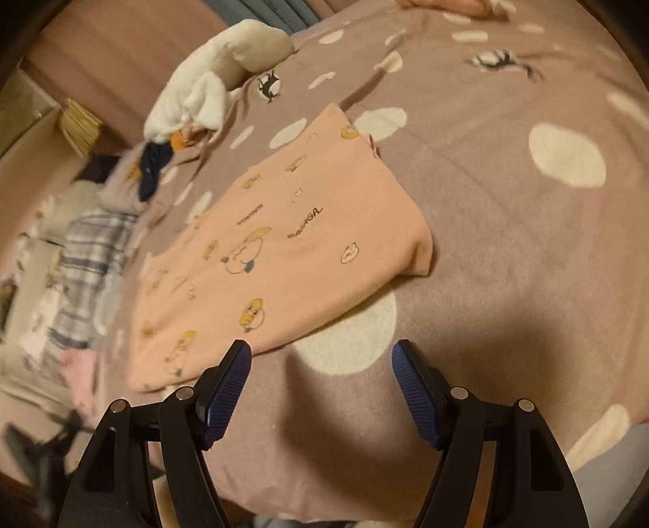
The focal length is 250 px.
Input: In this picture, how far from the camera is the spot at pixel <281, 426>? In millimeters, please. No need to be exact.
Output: 122
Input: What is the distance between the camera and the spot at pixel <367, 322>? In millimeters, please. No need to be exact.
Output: 125
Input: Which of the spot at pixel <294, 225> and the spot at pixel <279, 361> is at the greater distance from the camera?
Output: spot at pixel <294, 225>
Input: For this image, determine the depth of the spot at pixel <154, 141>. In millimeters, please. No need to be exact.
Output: 582
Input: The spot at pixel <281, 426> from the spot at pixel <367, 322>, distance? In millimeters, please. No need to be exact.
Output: 77
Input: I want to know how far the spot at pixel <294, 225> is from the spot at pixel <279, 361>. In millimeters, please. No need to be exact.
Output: 89
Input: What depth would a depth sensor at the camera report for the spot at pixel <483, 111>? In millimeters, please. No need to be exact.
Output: 137
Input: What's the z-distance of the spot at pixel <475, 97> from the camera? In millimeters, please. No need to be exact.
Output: 147
